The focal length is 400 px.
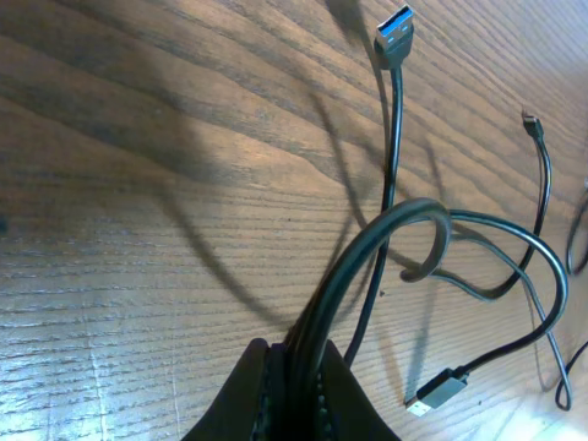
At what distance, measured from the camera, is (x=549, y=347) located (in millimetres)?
446

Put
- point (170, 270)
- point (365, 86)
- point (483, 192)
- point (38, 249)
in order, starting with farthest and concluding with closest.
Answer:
point (483, 192)
point (365, 86)
point (170, 270)
point (38, 249)

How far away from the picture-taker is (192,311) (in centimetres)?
14.0

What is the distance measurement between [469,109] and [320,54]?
0.135m

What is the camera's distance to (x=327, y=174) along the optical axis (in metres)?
0.176

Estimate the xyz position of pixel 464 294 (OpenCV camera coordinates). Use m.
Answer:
(0.123, 0.053, 0.285)

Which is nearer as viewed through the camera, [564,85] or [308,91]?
[308,91]

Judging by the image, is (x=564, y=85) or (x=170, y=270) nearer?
(x=170, y=270)

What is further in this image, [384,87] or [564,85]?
[564,85]

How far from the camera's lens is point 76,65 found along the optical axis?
0.107 metres

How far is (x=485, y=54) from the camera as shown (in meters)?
0.258

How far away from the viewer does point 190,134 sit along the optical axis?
0.131m

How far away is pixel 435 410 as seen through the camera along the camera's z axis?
0.277 meters

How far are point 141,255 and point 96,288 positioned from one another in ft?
0.053

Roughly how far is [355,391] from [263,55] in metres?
0.121

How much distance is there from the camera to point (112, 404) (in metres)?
0.125

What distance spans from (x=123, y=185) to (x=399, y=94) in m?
0.140

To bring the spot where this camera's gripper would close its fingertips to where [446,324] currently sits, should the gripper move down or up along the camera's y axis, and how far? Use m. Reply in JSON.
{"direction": "down", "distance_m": 0.037}

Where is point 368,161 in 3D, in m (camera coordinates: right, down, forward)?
(0.036, -0.029, 0.193)

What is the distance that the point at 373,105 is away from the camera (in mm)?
190

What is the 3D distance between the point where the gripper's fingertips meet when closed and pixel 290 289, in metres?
0.076

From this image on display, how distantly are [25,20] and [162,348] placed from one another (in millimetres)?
103

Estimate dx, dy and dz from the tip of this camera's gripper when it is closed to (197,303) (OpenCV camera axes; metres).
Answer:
(-0.033, -0.004, 0.046)

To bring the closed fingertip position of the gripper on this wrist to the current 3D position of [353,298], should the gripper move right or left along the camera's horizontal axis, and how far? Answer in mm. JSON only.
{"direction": "right", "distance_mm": 31}

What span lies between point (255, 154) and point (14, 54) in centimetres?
7.7

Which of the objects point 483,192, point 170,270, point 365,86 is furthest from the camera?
point 483,192

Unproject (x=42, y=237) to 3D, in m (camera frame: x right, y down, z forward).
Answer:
(-0.068, 0.004, 0.107)
